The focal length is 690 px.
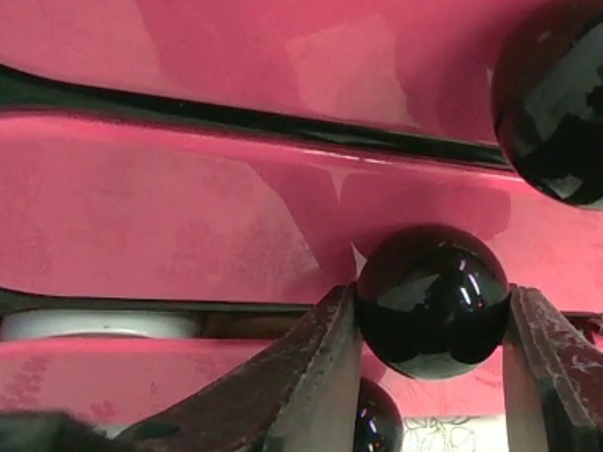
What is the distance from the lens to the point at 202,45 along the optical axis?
94 mm

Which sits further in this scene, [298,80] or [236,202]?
[236,202]

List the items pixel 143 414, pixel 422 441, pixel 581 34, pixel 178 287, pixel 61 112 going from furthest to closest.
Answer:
pixel 422 441
pixel 143 414
pixel 178 287
pixel 61 112
pixel 581 34

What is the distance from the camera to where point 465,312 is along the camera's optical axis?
0.122 m

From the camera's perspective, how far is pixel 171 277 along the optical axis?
138 mm

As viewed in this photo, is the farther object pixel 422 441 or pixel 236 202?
pixel 422 441

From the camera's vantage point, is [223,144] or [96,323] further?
[96,323]

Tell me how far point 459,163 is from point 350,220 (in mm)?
23

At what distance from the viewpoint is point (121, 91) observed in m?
0.102

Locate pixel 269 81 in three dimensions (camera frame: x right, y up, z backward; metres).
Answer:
(-0.004, 0.020, -0.100)

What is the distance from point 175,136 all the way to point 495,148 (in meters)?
0.054

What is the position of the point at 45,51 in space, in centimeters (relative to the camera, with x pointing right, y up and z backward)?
(-3.1, 2.2, -9.4)

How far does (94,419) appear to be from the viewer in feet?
0.592

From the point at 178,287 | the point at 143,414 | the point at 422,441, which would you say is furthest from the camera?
the point at 422,441

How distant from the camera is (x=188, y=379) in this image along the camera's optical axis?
16.9 cm

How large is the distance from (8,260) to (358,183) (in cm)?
6.1

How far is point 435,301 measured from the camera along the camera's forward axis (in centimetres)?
12.2

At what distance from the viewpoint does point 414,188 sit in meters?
0.123

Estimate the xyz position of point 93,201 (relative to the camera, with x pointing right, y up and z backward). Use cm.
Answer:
(-3.2, 0.4, -11.9)

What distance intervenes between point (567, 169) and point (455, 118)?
26 mm

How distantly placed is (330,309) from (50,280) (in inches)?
2.01

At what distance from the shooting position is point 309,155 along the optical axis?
11.4cm
